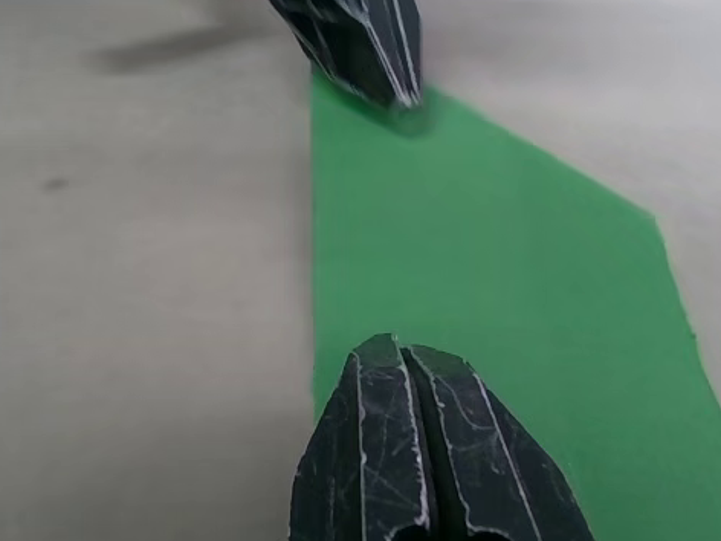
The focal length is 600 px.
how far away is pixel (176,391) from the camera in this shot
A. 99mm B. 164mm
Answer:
A
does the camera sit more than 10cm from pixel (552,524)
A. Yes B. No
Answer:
B
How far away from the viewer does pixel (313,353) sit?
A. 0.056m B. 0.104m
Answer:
B
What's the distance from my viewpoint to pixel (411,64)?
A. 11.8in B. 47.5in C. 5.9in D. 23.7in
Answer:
C
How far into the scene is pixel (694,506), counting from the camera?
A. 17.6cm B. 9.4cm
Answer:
B
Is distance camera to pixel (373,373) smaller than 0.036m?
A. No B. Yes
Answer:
A
